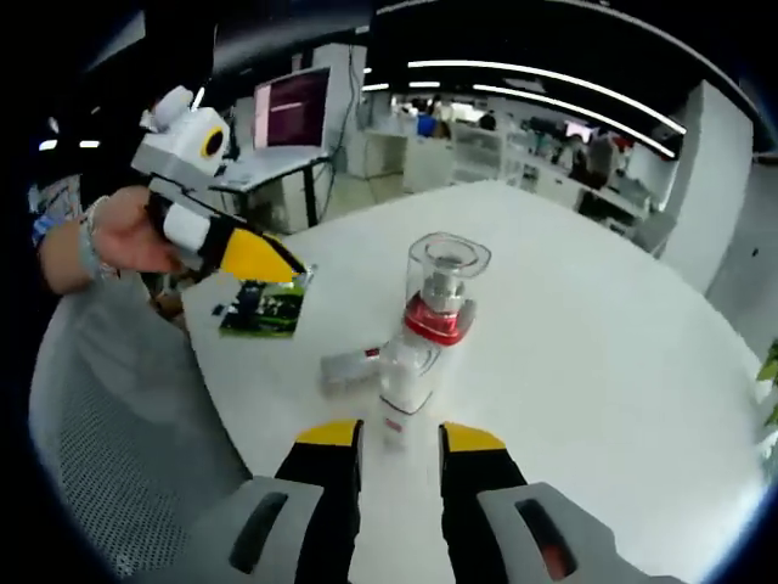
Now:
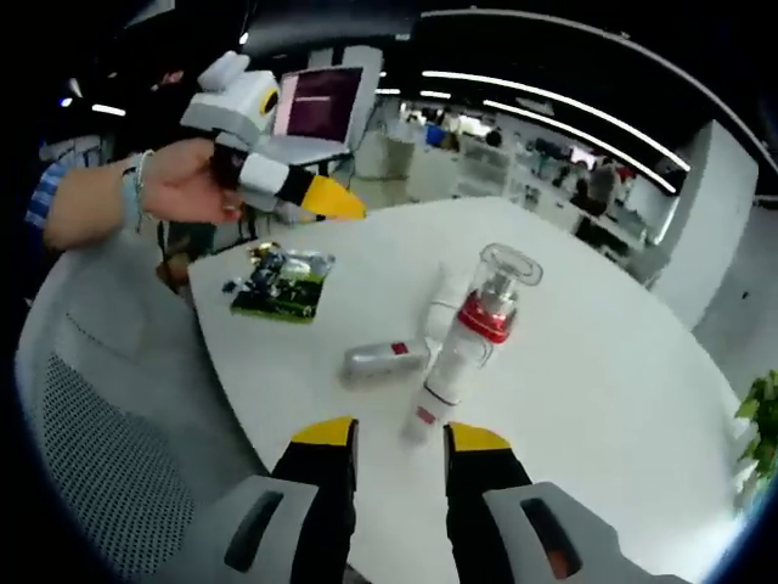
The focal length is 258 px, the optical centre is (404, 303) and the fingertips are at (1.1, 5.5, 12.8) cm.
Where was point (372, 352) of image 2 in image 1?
[347, 360]
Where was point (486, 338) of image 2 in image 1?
[434, 341]
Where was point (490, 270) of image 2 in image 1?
[427, 268]
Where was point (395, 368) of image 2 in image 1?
[370, 374]
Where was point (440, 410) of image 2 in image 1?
[402, 420]
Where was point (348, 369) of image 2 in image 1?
[326, 379]
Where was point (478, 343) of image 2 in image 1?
[423, 349]
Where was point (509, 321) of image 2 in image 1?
[462, 318]
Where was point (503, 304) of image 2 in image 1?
[450, 301]
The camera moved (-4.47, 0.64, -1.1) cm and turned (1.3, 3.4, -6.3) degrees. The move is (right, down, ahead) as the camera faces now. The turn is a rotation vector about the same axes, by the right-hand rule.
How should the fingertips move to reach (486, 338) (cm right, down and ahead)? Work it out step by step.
In image 1: (434, 341)
Lens distortion: small
Corrected for the turn = (434, 341) rotated by (-1.3, -3.4, 6.3) degrees = (414, 349)
Shift in x = 414 - 486 = -72 px
Pixels from centre = 414 - 404 = 10 px
Depth = (focal length · move right - pixels from centre · move ahead) / shift = (258 · (-4.47) - 10 · (-1.1)) / (-72) = (-1153.26 - (-11)) / (-72) = -1142.26 / (-72) = 15.9 cm
Right of the camera ≈ 5.3 cm
Down from the camera ≈ 2.2 cm
From the fingertips = (right, down, depth) - fingertips = (5.3, 2.2, 15.9) - (1.1, 5.5, 12.8) = (4.2, -3.3, 3.1) cm
Is that point where the fingertips would close? no
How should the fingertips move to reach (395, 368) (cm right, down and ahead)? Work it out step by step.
In image 1: (370, 374)
Lens distortion: small
Corrected for the turn = (370, 374) rotated by (-1.3, -3.4, 6.3) degrees = (346, 376)
Shift in x = 346 - 395 = -49 px
Pixels from centre = 346 - 404 = -58 px
Depth = (focal length · move right - pixels from centre · move ahead) / shift = (258 · (-4.47) - (-58) · (-1.1)) / (-49) = (-1153.26 - 63.8) / (-49) = -1217.06 / (-49) = 24.8 cm
Right of the camera = (x - centre x) · depth / focal length = (395 - 404) · 24.8 / 258 = -0.9 cm
Down from the camera = (y - centre y) · depth / focal length = (368 - 303) · 24.8 / 258 = 6.2 cm
From the fingertips = (right, down, depth) - fingertips = (-0.9, 6.2, 24.8) - (1.1, 5.5, 12.8) = (-2.0, 0.7, 12.0) cm
Is that point where the fingertips would close? no
